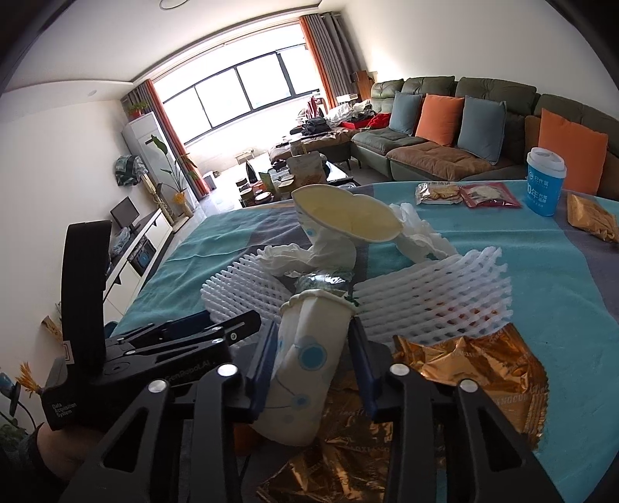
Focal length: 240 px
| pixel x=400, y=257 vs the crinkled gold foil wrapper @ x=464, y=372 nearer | The crinkled gold foil wrapper @ x=464, y=372 |
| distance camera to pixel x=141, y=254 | 6 feet |
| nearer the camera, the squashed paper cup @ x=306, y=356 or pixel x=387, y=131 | The squashed paper cup @ x=306, y=356 |
